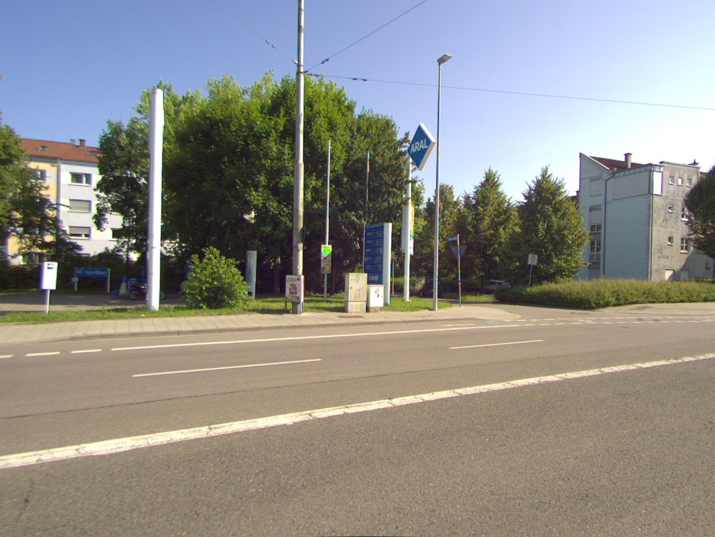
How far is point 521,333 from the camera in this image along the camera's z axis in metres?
11.4

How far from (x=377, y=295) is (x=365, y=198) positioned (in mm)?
5865

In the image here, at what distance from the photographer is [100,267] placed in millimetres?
29100

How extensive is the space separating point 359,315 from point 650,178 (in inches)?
1407

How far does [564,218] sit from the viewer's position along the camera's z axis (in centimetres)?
2857

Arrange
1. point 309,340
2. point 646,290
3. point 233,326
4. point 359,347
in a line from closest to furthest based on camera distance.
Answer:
1. point 359,347
2. point 309,340
3. point 233,326
4. point 646,290

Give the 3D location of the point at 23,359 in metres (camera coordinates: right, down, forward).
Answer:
(-5.72, 1.50, 7.71)

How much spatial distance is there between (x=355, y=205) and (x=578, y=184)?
1284 inches

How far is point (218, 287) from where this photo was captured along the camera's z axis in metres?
15.4

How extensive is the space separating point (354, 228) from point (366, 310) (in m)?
6.04

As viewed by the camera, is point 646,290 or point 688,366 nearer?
point 688,366

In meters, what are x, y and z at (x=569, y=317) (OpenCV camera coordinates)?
(8.03, 1.79, 16.46)

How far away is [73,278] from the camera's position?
29.3 metres

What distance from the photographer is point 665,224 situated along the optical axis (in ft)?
126

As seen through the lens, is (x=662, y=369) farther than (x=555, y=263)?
No

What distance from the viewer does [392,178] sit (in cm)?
2180

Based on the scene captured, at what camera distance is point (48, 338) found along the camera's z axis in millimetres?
10102

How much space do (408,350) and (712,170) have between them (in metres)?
36.8

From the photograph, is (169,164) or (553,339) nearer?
(553,339)

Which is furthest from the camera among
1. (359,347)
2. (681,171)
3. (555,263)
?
(681,171)

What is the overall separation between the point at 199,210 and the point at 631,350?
71.3 ft

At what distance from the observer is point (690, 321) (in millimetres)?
15264

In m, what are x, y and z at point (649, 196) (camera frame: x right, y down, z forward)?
(25.59, -6.04, 37.81)
